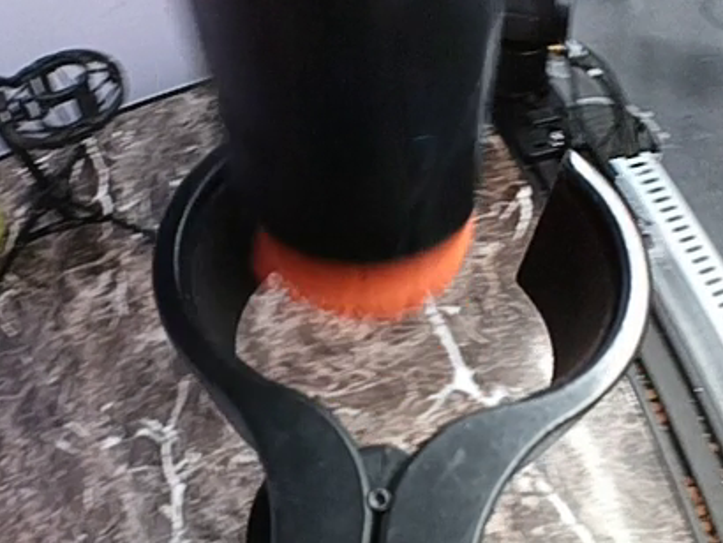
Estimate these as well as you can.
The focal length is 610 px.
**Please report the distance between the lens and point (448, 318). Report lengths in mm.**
Approximately 445 mm

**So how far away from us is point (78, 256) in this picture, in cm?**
Approximately 52.7 cm

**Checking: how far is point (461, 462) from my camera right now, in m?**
Approximately 0.078 m

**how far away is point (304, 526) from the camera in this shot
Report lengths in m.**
Approximately 0.071 m

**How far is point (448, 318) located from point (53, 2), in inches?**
Approximately 21.6 in

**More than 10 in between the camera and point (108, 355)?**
Yes

